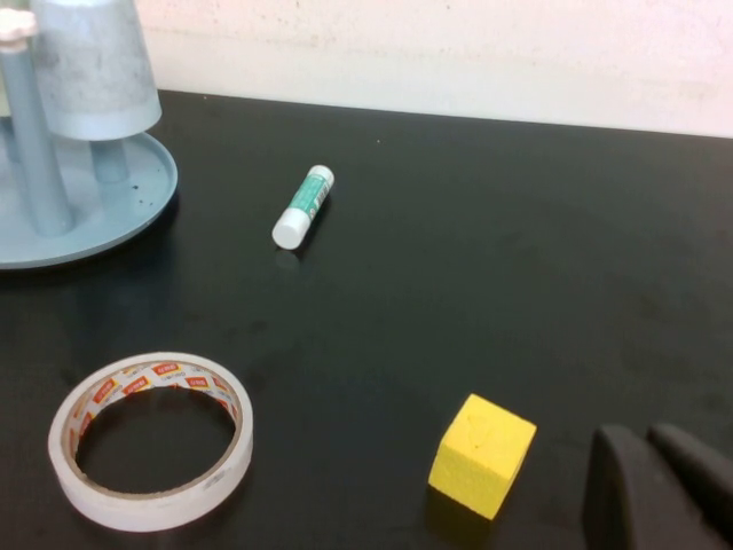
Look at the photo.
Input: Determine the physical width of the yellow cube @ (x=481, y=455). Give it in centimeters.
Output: I'd put it at 4 centimeters.
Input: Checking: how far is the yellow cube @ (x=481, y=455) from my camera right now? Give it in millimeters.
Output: It's 317 millimeters away.
